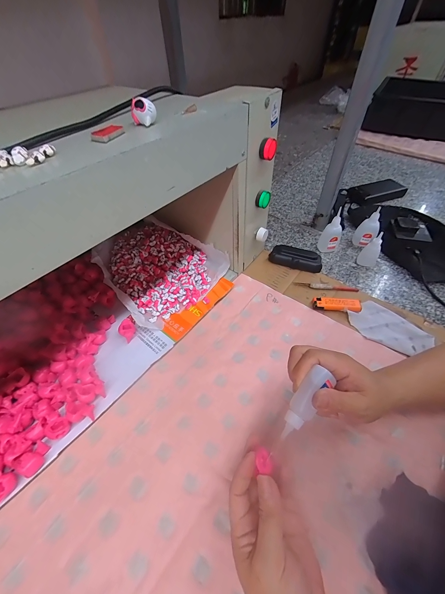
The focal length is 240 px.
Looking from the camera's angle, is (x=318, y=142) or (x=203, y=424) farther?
(x=318, y=142)

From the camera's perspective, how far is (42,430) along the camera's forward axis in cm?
28.6

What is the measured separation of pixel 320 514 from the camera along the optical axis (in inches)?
10.06

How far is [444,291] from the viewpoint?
44.8 cm

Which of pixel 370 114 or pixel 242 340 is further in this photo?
pixel 370 114

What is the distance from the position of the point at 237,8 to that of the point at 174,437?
2.397 meters

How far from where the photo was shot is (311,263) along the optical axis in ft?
1.583

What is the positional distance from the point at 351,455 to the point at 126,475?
267 millimetres

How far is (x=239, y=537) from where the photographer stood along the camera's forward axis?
207mm

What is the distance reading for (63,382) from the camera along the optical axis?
1.069ft

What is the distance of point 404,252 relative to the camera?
504 millimetres

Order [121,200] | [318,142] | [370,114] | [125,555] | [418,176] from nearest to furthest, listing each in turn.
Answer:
[121,200]
[125,555]
[418,176]
[370,114]
[318,142]

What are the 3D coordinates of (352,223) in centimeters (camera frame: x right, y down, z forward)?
(33.0, -18.6, 60.3)

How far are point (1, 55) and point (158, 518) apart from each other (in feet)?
8.618

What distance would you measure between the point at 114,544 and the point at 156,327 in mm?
253

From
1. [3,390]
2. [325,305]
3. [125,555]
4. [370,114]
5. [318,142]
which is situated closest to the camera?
[125,555]

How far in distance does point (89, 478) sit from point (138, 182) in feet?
1.097

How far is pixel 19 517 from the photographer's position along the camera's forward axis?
0.258 m

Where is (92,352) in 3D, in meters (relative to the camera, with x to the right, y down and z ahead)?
(-0.198, 0.084, 0.362)

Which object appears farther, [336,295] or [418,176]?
[418,176]

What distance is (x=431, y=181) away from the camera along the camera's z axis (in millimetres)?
714

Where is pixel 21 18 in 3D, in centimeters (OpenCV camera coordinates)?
(-120.2, -166.6, 142.8)

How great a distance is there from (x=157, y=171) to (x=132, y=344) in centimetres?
26.0
